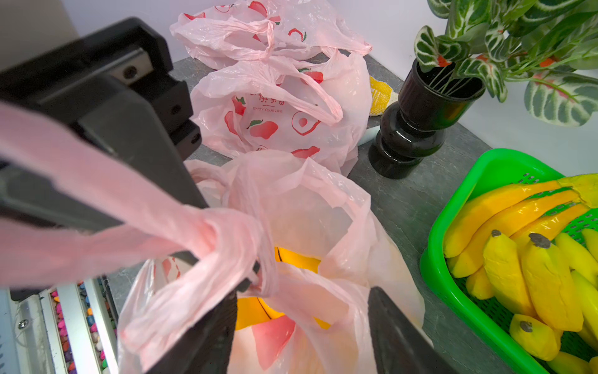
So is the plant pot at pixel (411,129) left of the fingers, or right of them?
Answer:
Right.
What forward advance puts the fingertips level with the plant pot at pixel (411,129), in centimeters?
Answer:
25.5 centimeters.
